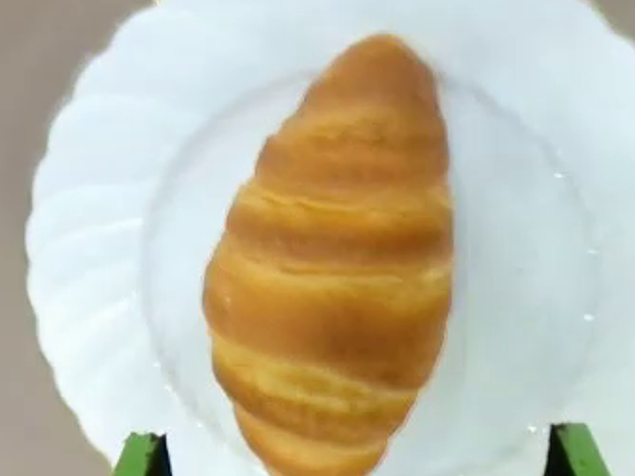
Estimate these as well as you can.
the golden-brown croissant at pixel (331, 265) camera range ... 16.5 cm
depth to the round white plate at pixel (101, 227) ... 20.8 cm
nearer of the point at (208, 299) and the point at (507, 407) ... The point at (208, 299)
